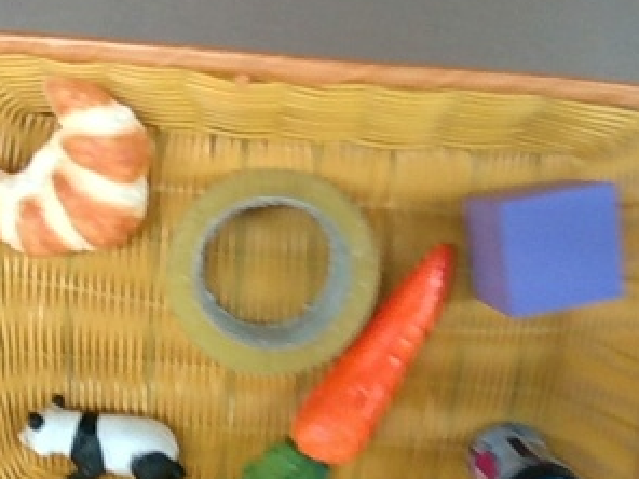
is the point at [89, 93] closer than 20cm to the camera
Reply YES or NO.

NO

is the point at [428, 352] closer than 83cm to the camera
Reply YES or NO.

YES

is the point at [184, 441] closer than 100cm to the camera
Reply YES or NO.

YES

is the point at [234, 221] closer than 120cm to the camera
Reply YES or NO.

YES

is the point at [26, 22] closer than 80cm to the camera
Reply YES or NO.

YES

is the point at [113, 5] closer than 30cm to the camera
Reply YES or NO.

NO

